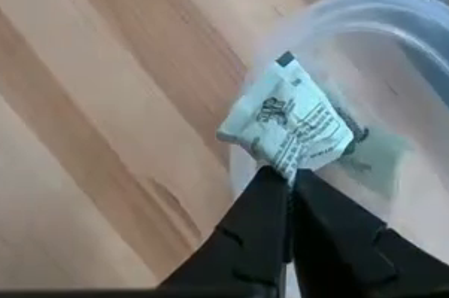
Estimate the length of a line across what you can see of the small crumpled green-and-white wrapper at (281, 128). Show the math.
True size ≈ 2.3 cm
Edges: (251, 154), (324, 94)
Size in the image = √((324 − 251)² + (154 − 94)²) = 94 px
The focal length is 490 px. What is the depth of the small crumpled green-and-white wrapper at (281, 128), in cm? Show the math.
Depth = focal length × true size / size in the image = 490 × 2.3 / 94 = 12.0 cm
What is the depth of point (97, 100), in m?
0.172
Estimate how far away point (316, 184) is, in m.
0.096
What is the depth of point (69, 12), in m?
0.175
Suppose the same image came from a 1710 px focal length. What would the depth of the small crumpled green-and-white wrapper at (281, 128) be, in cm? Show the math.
Depth = focal length × true size / size in the image = 1710 × 2.3 / 94 = 41.8 cm
